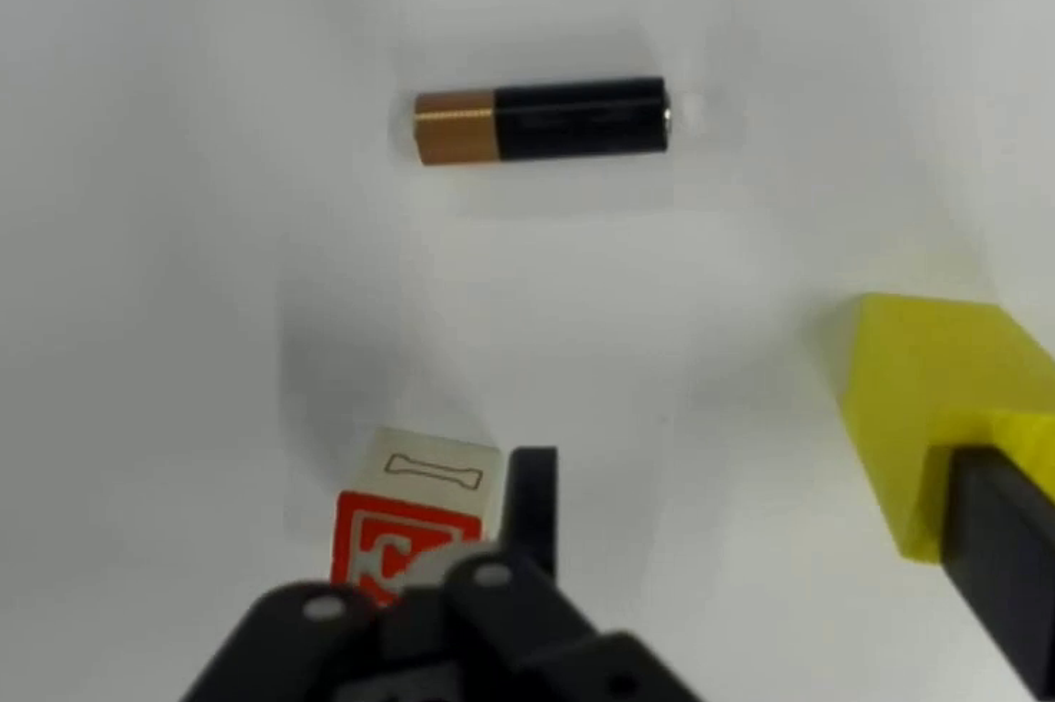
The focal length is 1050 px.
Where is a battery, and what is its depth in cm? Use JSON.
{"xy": [581, 118], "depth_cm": 18.8}
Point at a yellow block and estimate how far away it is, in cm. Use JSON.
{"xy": [956, 383], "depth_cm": 16.8}
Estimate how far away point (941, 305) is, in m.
0.20
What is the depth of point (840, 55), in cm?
19.2
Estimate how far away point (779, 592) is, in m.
0.24
